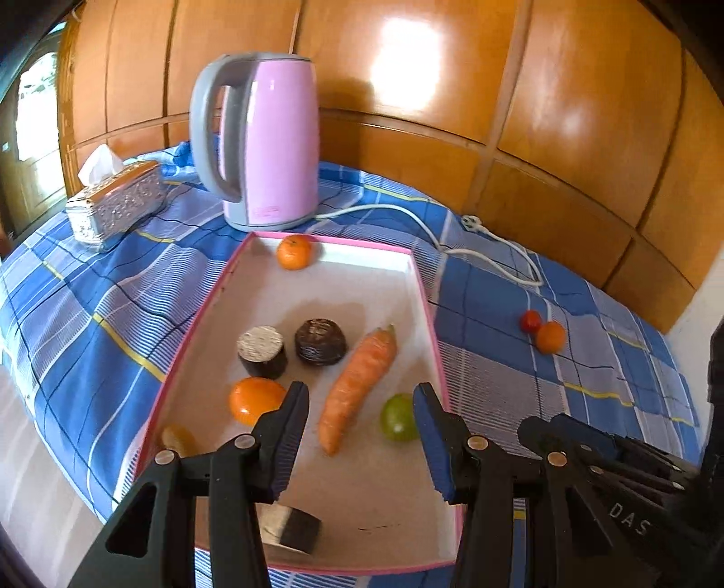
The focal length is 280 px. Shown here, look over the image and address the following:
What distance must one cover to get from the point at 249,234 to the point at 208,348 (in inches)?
5.56

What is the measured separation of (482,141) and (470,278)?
0.881ft

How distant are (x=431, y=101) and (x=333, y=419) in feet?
1.586

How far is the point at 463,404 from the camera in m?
0.209

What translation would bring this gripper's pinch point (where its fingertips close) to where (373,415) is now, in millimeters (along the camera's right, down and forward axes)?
(10, 36, 58)

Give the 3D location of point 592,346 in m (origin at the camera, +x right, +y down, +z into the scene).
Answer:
(0.334, 0.045, 0.293)

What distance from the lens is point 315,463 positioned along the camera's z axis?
156 mm

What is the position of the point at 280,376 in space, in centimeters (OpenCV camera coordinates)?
(-5.9, 4.6, 19.8)

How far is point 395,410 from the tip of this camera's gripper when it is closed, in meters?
0.049

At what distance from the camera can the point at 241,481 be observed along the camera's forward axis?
5.8cm

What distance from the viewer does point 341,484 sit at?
0.488 ft

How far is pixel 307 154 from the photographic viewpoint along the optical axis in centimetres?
30.7

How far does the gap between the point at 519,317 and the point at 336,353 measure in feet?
0.791

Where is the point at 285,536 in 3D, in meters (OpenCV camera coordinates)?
(-0.037, 0.111, 0.102)

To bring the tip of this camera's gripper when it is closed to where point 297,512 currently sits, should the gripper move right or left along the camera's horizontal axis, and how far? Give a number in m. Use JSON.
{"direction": "left", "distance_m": 0.031}

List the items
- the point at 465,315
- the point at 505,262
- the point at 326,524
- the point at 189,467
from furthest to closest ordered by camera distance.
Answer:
the point at 505,262 → the point at 465,315 → the point at 326,524 → the point at 189,467

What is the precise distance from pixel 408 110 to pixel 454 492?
0.510m

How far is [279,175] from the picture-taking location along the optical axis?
29.8 cm

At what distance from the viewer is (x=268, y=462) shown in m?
0.068

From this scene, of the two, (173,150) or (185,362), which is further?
(173,150)

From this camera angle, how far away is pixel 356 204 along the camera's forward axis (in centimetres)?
44.1

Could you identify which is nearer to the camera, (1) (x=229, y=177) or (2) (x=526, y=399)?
(2) (x=526, y=399)

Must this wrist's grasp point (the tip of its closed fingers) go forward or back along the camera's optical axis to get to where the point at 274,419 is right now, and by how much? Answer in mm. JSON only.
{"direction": "back", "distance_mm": 44}

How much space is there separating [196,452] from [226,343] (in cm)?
9.5

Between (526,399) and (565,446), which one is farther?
(526,399)

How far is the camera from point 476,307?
12.08 inches

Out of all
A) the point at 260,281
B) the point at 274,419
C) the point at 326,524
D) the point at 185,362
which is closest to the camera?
the point at 274,419
